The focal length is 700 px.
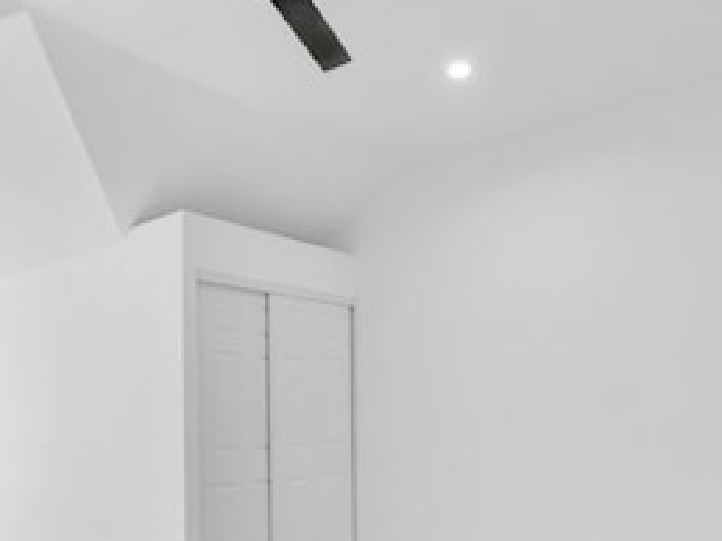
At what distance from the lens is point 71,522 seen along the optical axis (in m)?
4.48

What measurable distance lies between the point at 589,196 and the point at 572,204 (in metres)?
0.10

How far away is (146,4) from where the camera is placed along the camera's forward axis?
10.2 ft

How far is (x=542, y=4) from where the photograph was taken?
3142 mm

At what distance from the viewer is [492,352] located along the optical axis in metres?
4.29

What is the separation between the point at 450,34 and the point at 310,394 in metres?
2.39

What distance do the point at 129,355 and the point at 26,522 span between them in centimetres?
178

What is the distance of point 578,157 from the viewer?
4.15 metres

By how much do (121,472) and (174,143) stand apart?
2.00m

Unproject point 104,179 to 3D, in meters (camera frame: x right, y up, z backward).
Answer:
(-1.43, 0.46, -4.02)

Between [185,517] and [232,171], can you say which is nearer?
[185,517]

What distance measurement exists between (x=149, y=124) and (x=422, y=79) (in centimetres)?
145

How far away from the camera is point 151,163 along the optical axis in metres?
4.09

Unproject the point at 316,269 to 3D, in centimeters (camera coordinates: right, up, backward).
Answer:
(-31, -4, -483)

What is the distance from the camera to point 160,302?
4090 mm

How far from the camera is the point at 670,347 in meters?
3.63

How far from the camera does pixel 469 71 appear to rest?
369 cm

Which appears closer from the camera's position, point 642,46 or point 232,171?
point 642,46

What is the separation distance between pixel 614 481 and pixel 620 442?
0.22 metres

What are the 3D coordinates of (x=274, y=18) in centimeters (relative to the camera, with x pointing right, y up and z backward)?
(-37, 102, -321)
